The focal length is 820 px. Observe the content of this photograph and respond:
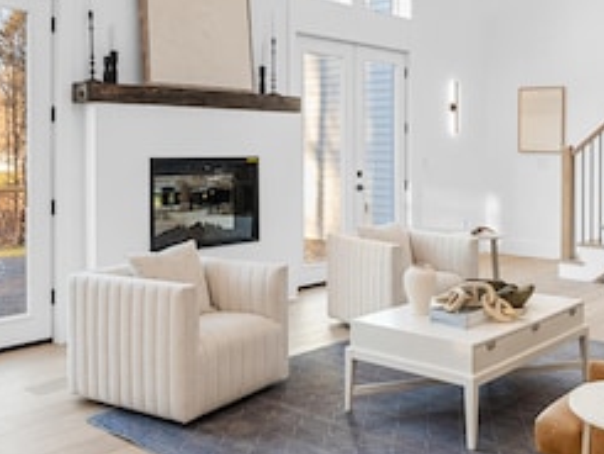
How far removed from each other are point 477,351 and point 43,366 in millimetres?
2765

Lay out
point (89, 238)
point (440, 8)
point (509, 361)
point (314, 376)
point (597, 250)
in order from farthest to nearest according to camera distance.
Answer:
1. point (440, 8)
2. point (597, 250)
3. point (89, 238)
4. point (314, 376)
5. point (509, 361)

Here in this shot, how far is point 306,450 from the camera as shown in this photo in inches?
149

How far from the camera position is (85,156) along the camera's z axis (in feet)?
18.8

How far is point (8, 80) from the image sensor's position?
539 centimetres

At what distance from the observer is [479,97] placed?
31.5ft

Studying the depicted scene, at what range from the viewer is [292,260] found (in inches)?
286

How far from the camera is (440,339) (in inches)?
152

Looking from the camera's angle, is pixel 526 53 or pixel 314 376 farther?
pixel 526 53

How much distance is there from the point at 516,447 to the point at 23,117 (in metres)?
3.71

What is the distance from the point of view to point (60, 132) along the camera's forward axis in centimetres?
560

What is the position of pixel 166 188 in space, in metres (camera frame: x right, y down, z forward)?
(-0.99, -0.30, 6.18)

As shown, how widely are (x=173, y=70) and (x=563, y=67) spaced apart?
4933 millimetres

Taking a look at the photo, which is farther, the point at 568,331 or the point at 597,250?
the point at 597,250

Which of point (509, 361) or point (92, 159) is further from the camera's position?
point (92, 159)

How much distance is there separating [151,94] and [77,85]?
0.50 metres

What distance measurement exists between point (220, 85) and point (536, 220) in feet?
15.1

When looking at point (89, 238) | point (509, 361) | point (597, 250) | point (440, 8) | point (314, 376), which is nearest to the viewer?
point (509, 361)

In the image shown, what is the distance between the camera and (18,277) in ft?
18.3

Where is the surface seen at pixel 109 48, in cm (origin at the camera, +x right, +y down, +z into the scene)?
(-134, -127, 577)

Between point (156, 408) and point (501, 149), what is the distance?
651cm

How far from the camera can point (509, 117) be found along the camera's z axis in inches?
374

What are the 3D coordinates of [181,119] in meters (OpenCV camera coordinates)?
(-0.90, -0.83, 6.23)
